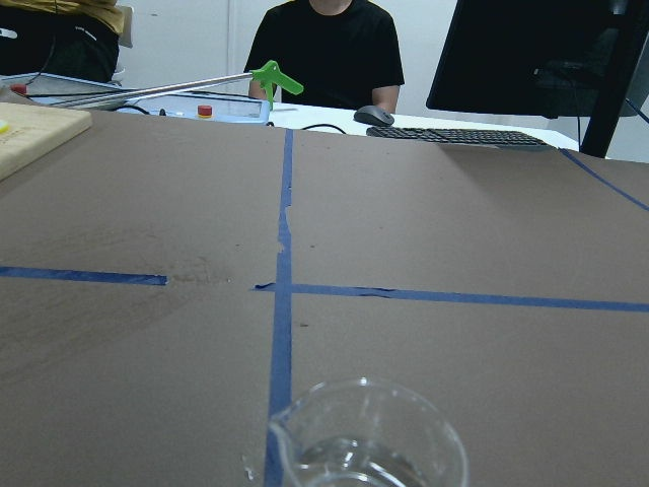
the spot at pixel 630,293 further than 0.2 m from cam Yes
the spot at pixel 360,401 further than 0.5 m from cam No
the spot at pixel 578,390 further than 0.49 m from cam No
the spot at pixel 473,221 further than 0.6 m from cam No
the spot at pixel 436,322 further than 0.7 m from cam No
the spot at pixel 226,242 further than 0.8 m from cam No
